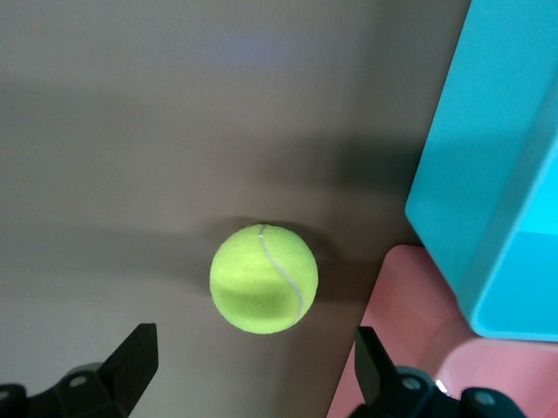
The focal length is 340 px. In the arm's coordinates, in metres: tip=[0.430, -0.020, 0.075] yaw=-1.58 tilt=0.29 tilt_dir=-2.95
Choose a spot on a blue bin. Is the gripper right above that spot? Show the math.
Blue bin: at (481, 209)
Where the gripper would land: (258, 300)
Gap right in the picture ≈ 0.097 m
Gap up in the picture ≈ 0.063 m
Picture right, in the arm's axes = (cos(yaw), sin(yaw)) = (cos(-1.58), sin(-1.58)) = (-0.009, -1.000)
Picture up, in the arm's axes = (-sin(yaw), cos(yaw)) = (1.000, -0.009)
Move = gap right · picture right + gap up · picture up = 0.097 · (-0.009, -1.000) + 0.063 · (1.000, -0.009) = (0.062, -0.098) m
New position = tip + move = (0.430, -0.020) + (0.062, -0.098) = (0.492, -0.118) m
Length of the move = √(0.062² + (-0.098)²) = 0.116 m
Lined up (within 0.02 m)? 0.116 ≥ 0.02, so no
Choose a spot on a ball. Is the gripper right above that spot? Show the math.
Ball: at (264, 269)
Where the gripper would land: (258, 300)
Gap right in the picture ≈ 0.005 m
Gap up in the picture ≈ 0.016 m
Picture right, in the arm's axes = (cos(yaw), sin(yaw)) = (cos(-1.58), sin(-1.58)) = (-0.009, -1.000)
Picture up, in the arm's axes = (-sin(yaw), cos(yaw)) = (1.000, -0.009)
Move = gap right · picture right + gap up · picture up = 0.005 · (-0.009, -1.000) + 0.016 · (1.000, -0.009) = (0.016, -0.005) m
New position = tip + move = (0.430, -0.020) + (0.016, -0.005) = (0.446, -0.025) m
Length of the move = √(0.016² + (-0.005)²) = 0.017 m
Lined up (within 0.02 m)? 0.017 < 0.02, so yes
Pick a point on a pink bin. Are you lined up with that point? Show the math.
Pink bin: at (421, 326)
Where the gripper would land: (258, 300)
Gap right in the picture ≈ 0.085 m
Gap up in the picture ≈ -0.005 m
Picture right, in the arm's axes = (cos(yaw), sin(yaw)) = (cos(-1.58), sin(-1.58)) = (-0.009, -1.000)
Picture up, in the arm's axes = (-sin(yaw), cos(yaw)) = (1.000, -0.009)
Move = gap right · picture right + gap up · picture up = 0.085 · (-0.009, -1.000) + (-0.005) · (1.000, -0.009) = (-0.006, -0.085) m
New position = tip + move = (0.430, -0.020) + (-0.006, -0.085) = (0.424, -0.105) m
Length of the move = √((-0.006)² + (-0.085)²) = 0.085 m
Lined up (within 0.02 m)? 0.085 ≥ 0.02, so no
